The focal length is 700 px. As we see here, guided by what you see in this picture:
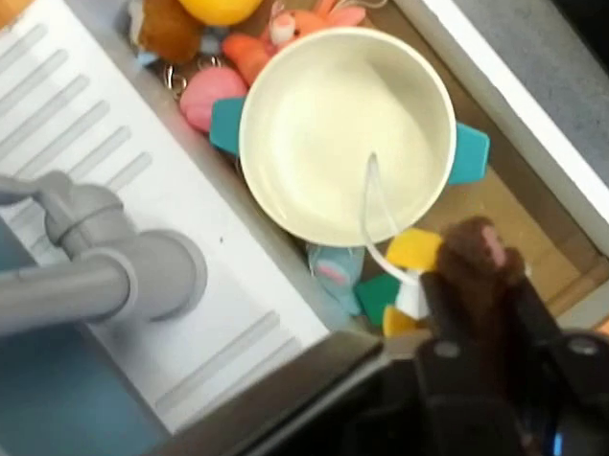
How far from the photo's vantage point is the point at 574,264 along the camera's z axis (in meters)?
0.454

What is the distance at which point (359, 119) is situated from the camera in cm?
44.8

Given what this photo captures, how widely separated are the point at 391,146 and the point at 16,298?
24.9 centimetres

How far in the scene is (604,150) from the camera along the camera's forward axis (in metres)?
0.957

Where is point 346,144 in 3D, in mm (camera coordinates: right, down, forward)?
(27, -54, 450)

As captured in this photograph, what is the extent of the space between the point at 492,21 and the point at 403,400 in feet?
3.168

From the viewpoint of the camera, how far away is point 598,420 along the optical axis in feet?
0.325

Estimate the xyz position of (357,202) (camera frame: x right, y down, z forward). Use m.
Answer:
(0.034, -0.016, 0.445)

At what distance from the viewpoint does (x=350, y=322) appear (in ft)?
1.501

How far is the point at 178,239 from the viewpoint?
0.380 metres

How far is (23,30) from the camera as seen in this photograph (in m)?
0.394

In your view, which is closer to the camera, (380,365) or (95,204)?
(380,365)

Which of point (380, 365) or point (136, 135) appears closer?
point (380, 365)

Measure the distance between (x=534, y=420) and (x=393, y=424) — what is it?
0.031m

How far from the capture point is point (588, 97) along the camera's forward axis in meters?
0.962

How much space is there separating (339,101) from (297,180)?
0.186 ft

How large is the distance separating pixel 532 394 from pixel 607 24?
95.1cm

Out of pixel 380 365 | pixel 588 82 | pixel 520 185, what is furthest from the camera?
pixel 588 82

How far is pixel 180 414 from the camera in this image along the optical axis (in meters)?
0.396

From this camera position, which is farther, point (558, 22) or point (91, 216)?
point (558, 22)

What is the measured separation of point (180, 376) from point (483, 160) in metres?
0.213

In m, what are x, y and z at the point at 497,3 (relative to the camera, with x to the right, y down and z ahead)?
(0.275, -0.320, 0.989)

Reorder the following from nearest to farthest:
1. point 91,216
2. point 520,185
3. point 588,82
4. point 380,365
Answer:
point 380,365 < point 91,216 < point 520,185 < point 588,82
